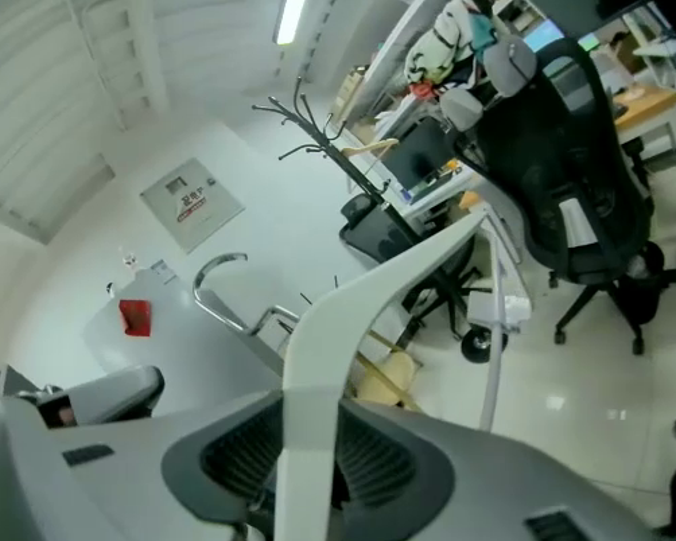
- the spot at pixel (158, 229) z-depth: 0.99m
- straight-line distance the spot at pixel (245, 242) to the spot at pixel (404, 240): 1.16m
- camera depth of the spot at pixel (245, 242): 1.21m
